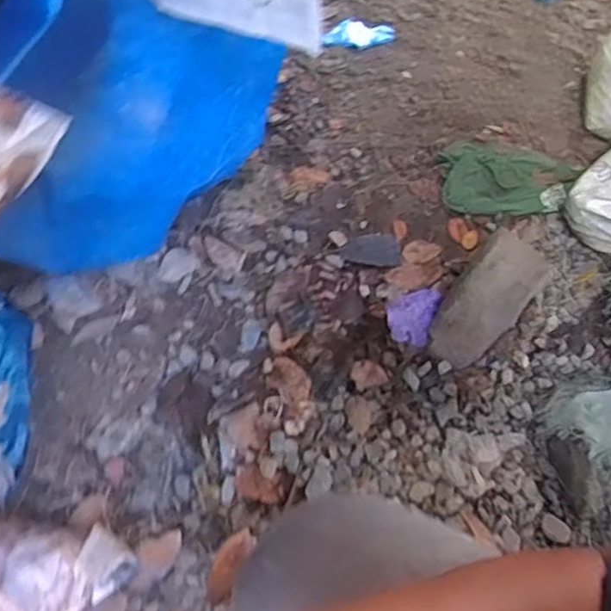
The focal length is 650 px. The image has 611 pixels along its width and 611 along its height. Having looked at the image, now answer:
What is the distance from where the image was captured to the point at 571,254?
3.832 feet

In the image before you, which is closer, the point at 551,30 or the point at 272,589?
the point at 272,589

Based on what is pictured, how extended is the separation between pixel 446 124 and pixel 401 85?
0.532 feet

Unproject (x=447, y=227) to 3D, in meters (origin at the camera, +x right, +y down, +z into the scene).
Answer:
(0.277, -0.152, 1.257)

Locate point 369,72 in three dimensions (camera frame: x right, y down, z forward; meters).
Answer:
(0.158, -0.576, 1.580)

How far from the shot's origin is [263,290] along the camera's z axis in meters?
1.180

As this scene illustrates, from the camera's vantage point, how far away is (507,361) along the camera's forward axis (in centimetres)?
106.1

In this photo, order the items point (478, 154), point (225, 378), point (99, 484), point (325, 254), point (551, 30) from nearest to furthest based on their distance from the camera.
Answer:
point (99, 484) < point (225, 378) < point (325, 254) < point (478, 154) < point (551, 30)

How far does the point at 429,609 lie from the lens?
0.349 meters

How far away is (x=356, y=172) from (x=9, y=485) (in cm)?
85.2

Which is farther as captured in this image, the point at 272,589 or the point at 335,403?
the point at 335,403

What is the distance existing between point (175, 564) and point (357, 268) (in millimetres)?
585

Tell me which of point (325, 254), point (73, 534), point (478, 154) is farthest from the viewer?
point (478, 154)

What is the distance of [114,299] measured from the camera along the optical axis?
1.146 metres

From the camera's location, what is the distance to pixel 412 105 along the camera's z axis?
1.495 metres

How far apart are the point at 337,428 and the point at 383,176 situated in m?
0.575

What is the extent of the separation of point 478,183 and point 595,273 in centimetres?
32.3

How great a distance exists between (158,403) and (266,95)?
54.3 centimetres

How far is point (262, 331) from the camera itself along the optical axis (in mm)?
1118

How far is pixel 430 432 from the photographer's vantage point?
1008 mm

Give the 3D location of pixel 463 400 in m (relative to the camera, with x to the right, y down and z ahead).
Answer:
(0.250, 0.150, 1.039)

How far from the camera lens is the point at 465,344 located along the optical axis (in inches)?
41.50

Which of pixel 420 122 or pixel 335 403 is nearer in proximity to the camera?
pixel 335 403
